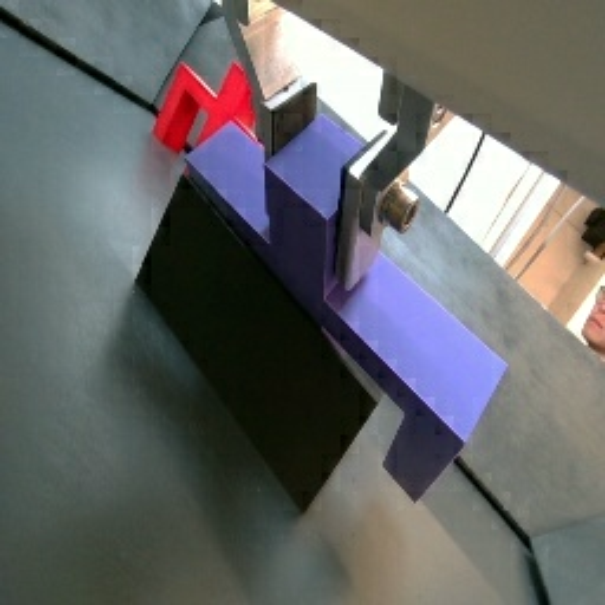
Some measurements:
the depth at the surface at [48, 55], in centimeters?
34.9
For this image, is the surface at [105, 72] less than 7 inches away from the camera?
no
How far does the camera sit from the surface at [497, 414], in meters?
0.366
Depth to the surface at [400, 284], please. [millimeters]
151
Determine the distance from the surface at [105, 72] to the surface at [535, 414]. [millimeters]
534
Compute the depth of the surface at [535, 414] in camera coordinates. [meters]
0.370
